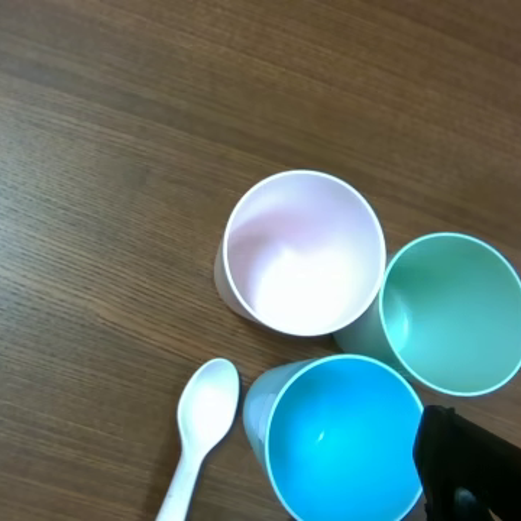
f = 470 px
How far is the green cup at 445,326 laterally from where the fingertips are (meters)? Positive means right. +0.143
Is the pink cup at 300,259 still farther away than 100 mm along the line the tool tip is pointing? Yes.
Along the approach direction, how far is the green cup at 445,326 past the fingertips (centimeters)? 15.1
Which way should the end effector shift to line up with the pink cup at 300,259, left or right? right
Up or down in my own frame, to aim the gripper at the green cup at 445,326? down
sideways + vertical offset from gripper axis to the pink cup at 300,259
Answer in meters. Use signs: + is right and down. [+0.066, +0.054]
